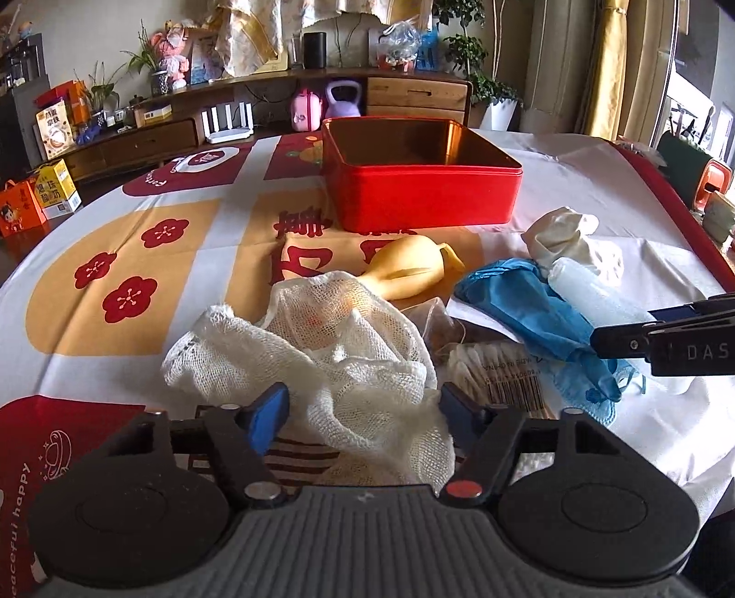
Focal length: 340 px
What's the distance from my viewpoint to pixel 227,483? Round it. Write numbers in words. six centimetres
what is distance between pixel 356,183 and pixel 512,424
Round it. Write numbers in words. twenty-three centimetres
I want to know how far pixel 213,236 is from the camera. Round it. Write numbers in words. thirty centimetres
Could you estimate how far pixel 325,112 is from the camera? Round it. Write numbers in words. one hundred forty-eight centimetres
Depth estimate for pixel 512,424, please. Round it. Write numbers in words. eight centimetres
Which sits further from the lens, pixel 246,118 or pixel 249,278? pixel 246,118
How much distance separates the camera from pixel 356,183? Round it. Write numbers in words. twenty-seven centimetres
